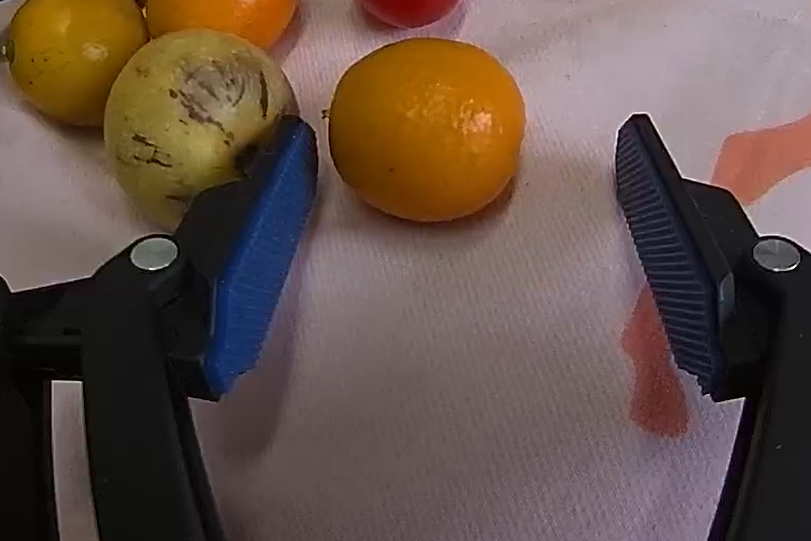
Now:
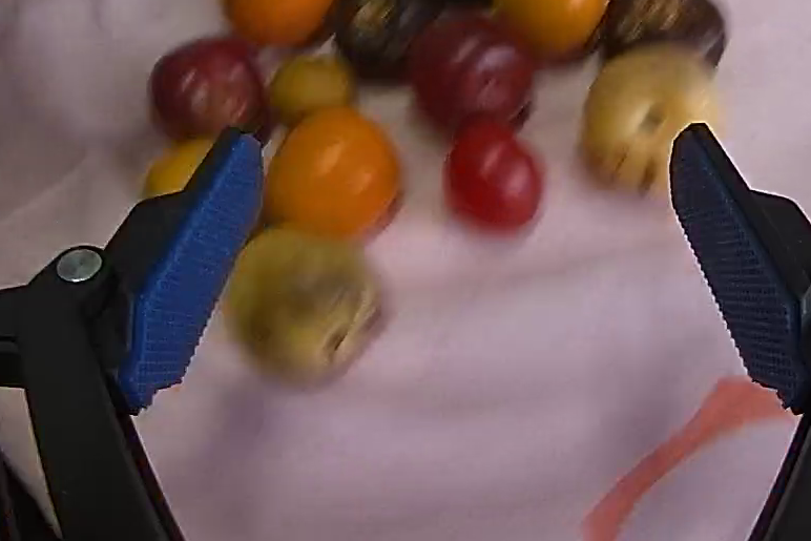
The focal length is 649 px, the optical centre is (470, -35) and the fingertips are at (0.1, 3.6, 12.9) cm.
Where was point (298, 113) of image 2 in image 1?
out of view
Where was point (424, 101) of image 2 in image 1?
out of view
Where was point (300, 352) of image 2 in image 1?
[202, 165]
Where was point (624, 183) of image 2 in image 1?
out of view
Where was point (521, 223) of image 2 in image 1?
out of view
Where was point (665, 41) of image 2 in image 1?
out of view
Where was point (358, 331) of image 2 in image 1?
[271, 137]
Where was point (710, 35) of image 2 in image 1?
out of view
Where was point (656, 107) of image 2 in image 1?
out of view
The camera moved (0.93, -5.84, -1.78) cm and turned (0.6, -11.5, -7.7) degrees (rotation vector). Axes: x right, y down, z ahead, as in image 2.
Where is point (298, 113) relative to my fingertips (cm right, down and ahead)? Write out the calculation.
Match in image 1: out of view, so can't triangulate
Depth by eye ~ 19.1 cm
Right of the camera ~ -5.3 cm
Down from the camera ~ 4.6 cm
Offset = (right, down, depth) - fingertips = (-5.3, 4.6, 19.1) - (0.1, 3.6, 12.9) = (-5.4, 1.0, 6.2) cm
Would the fingertips close on that exact spot? no
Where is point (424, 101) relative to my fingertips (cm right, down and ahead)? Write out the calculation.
Match in image 1: out of view, so can't triangulate
Depth by eye ~ 18.7 cm
Right of the camera = (x - centre x) * depth / focal length = (424 - 470) * 18.7 / 649 = -1.3 cm
Down from the camera = (y - centre y) * depth / focal length = (101 - (-35)) * 18.7 / 649 = 3.9 cm
Offset = (right, down, depth) - fingertips = (-1.3, 3.9, 18.7) - (0.1, 3.6, 12.9) = (-1.4, 0.3, 5.8) cm
Would the fingertips close on that exact spot? no
